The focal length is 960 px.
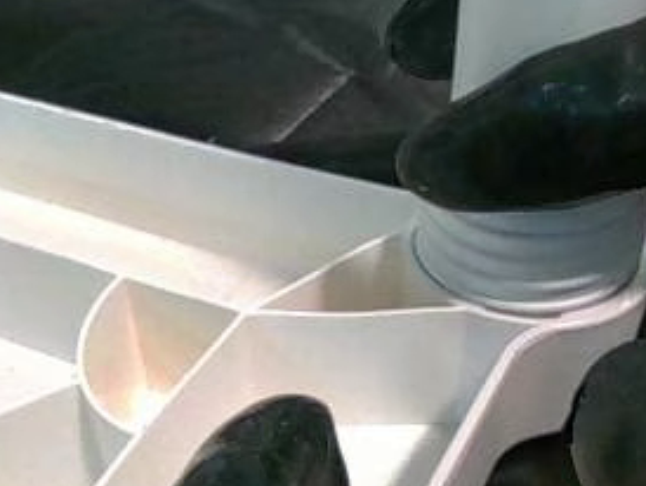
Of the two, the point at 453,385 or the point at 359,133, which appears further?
the point at 359,133

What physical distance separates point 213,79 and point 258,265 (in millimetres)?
85

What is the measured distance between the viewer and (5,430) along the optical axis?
6.04 inches

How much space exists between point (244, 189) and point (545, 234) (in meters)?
0.079

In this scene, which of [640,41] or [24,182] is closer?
[640,41]

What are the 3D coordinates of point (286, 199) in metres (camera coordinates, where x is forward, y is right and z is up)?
(0.209, -0.008, 0.009)

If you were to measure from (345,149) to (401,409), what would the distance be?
9.7 cm

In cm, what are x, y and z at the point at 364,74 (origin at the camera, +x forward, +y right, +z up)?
(27.9, 1.2, 4.9)

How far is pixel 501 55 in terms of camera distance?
6.32 inches

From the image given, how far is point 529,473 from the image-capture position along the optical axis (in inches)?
6.39

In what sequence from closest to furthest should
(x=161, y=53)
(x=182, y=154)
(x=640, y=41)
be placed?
(x=640, y=41) → (x=182, y=154) → (x=161, y=53)

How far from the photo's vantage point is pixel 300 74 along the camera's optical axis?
28.2cm

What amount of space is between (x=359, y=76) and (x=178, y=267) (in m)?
0.088

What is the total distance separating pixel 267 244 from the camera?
0.218 metres

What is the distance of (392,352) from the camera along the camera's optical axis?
6.54 inches

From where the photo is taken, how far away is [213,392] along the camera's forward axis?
0.158 metres

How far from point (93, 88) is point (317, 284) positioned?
138 millimetres

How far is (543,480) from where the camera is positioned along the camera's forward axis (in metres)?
0.160

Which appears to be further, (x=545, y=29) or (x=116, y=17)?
(x=116, y=17)

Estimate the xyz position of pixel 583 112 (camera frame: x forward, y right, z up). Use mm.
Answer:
(144, 40, 20)

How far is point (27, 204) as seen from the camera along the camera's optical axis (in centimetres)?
24.8

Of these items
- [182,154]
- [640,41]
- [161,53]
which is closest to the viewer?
[640,41]
